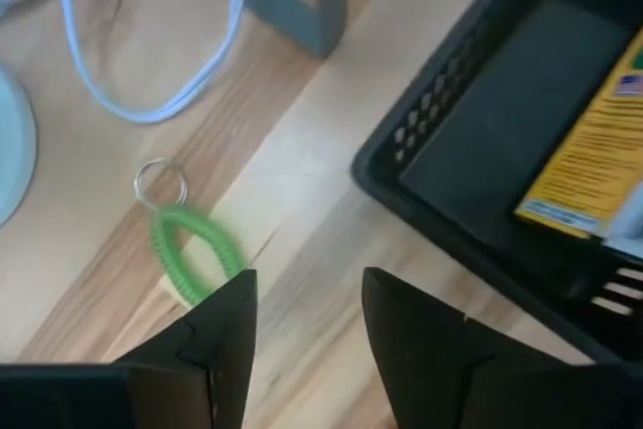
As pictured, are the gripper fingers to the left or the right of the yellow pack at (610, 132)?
Left.

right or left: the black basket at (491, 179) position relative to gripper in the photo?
Right.

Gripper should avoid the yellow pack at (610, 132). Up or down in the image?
Down.

